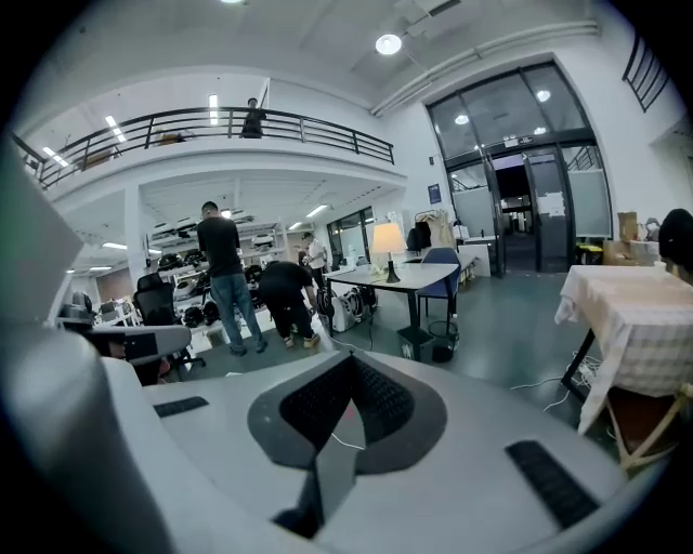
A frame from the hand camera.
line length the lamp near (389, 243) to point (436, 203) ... 132.1 inches
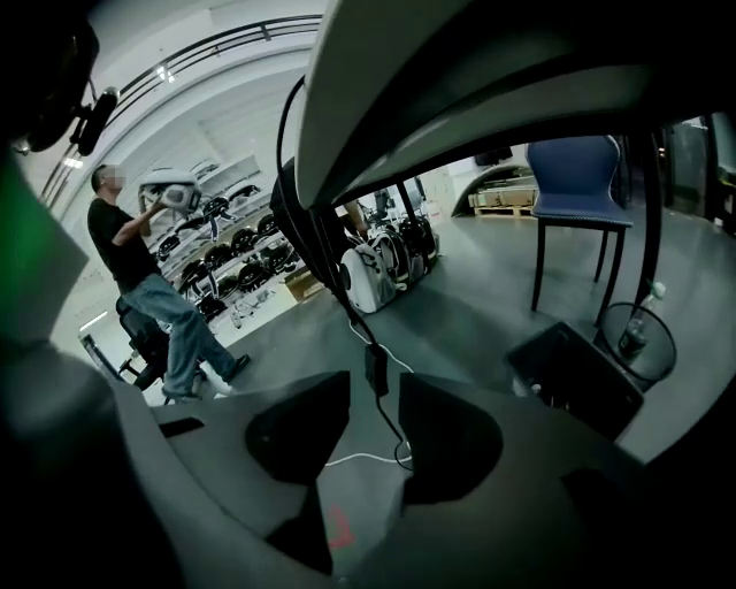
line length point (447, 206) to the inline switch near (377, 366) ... 136.5 inches
